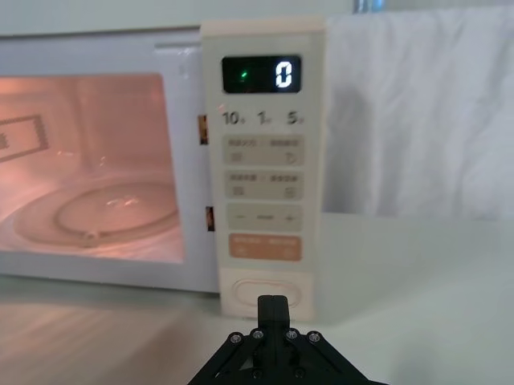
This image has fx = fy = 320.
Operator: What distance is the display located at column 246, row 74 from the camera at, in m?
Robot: about 0.205 meters
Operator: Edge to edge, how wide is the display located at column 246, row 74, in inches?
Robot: about 0.9 inches
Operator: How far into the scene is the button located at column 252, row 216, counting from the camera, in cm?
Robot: about 24.4 centimeters
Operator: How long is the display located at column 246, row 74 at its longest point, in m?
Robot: about 0.051 meters
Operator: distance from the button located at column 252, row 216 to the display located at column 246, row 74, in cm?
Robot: about 10.3 centimeters
